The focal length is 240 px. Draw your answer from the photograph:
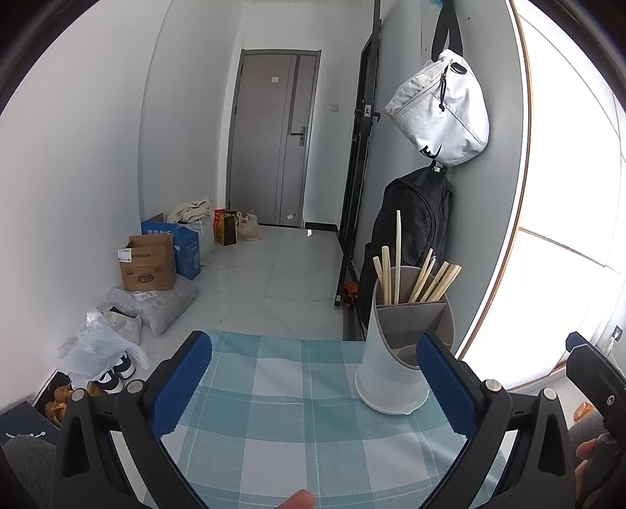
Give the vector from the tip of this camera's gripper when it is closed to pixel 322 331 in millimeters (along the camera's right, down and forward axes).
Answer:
(48, 254, 942)

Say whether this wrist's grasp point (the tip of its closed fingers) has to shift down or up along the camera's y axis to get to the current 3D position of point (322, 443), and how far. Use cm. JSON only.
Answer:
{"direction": "down", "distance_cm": 17.5}

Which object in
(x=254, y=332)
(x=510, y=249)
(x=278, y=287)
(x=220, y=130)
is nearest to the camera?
(x=510, y=249)

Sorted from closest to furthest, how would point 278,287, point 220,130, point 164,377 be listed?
point 164,377
point 278,287
point 220,130

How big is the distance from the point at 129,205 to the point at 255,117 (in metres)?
1.723

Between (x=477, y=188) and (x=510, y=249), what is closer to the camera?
(x=510, y=249)

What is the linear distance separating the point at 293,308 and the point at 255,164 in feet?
5.750

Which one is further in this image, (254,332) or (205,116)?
(205,116)

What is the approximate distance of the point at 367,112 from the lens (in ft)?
2.781

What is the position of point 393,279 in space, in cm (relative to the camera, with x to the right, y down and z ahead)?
(10.2, 1.5, 29.4)

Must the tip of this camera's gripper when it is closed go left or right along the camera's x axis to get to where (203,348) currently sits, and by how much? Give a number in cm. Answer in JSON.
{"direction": "left", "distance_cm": 4.7}

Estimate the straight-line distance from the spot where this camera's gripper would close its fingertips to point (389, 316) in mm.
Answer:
174

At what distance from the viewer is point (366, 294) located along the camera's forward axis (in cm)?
68.3

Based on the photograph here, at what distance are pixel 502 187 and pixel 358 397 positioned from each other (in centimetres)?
45.4

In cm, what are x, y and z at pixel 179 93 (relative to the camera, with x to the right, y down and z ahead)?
(-89.6, -117.1, 112.2)

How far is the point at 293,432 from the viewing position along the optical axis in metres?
0.244

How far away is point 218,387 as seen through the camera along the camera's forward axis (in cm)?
29.0

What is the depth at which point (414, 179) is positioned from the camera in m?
0.534

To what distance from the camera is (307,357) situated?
37.3 centimetres

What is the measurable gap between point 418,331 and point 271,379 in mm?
217

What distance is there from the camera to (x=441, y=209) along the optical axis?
1.608 feet

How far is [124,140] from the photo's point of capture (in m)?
0.762

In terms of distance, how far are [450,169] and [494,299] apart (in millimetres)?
347

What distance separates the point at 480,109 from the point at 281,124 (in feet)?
7.340

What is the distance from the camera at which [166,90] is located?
973mm

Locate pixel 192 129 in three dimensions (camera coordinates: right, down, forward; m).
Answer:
(-0.930, -1.067, 1.477)
